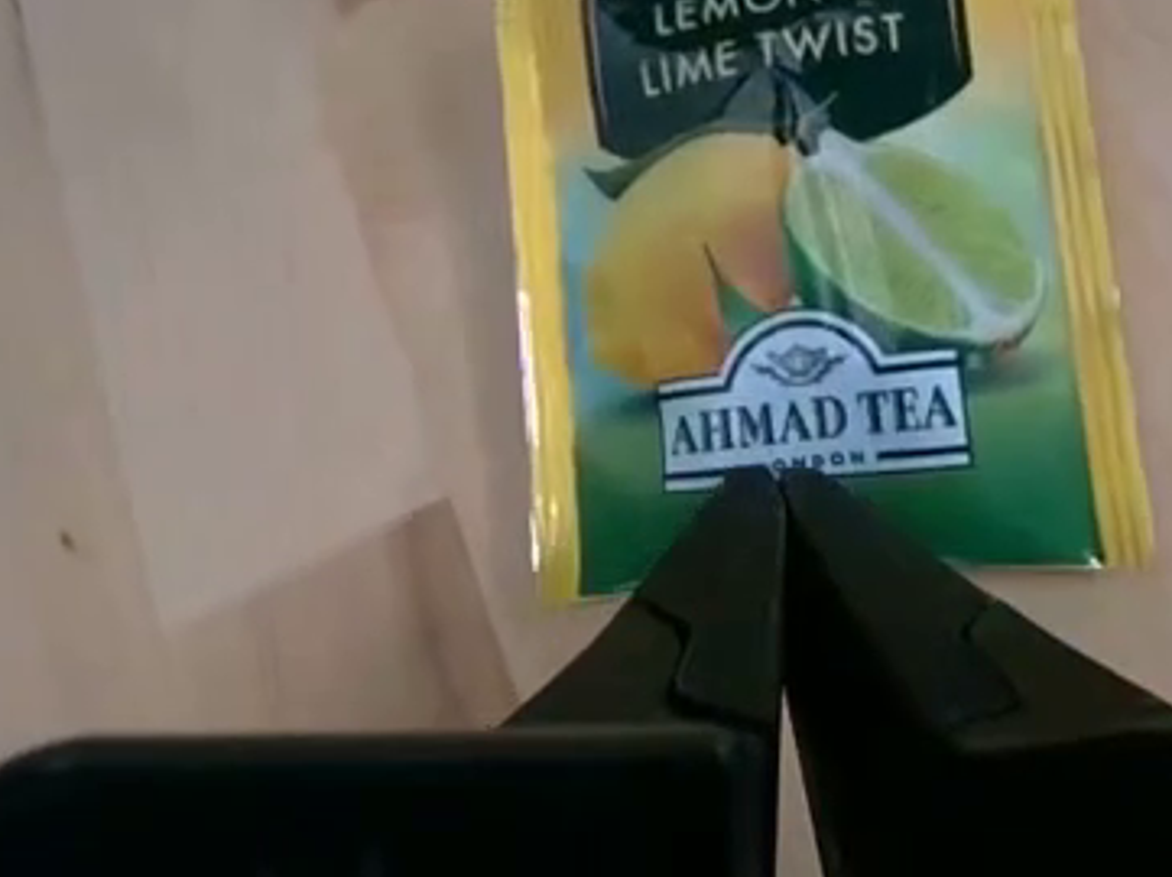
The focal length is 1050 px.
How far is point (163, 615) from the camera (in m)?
0.132
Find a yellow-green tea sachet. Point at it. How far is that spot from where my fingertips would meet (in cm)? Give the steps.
Where the fingertips would meet: pixel (793, 504), depth: about 10.9 cm
Yellow-green tea sachet: pixel (819, 293), depth: about 11.2 cm
Forward = object depth - fingertip depth = 11.2 - 10.9 = 0.3 cm
Right of the fingertips: about 0.3 cm
Down from the fingertips: about -2.2 cm
Straight-line distance = sqrt(forward^2 + right^2 + down^2) = sqrt(0.3^2 + 0.3^2 + (-2.2)^2) = 2.2 cm
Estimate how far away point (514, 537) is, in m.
0.121
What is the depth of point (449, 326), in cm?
13.0
